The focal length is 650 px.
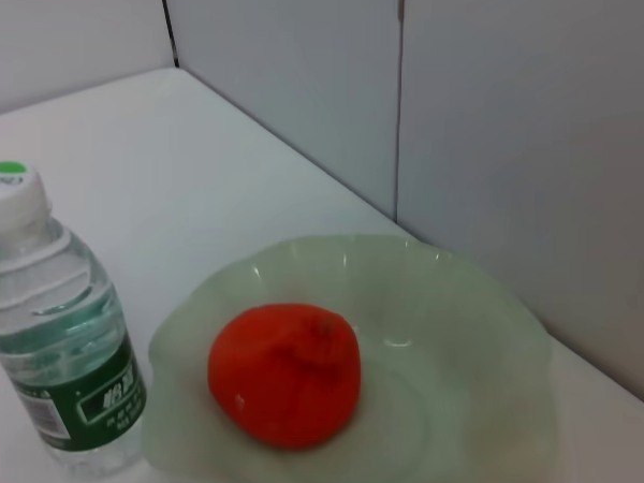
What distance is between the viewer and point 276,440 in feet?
1.15

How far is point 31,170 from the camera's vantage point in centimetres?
27.7

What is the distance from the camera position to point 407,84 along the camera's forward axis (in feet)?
1.46

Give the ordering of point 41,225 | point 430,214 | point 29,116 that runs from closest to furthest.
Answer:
point 41,225, point 430,214, point 29,116

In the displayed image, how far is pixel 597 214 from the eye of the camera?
357 millimetres

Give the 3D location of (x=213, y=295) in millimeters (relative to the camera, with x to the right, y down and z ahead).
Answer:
(-66, 33, 393)

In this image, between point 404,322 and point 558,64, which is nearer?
point 558,64

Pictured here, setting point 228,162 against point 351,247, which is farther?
point 228,162

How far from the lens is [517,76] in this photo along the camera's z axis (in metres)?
0.36

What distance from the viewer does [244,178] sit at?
588 mm

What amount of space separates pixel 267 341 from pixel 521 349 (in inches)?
6.09

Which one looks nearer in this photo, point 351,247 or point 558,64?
point 558,64

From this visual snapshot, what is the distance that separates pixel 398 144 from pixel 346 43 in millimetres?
84

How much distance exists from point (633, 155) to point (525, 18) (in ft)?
0.30

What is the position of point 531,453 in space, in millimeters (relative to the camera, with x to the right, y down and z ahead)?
(112, 113, 347)

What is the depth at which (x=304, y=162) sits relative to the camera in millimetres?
604

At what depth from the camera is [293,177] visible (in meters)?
0.59

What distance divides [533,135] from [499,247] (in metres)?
0.09

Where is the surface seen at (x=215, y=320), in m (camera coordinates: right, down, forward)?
(-0.064, 0.047, 0.389)

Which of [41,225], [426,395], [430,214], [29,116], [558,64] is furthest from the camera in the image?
[29,116]

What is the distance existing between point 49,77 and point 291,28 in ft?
1.06

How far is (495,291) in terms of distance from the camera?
0.40 meters

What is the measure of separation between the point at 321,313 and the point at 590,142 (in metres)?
0.17
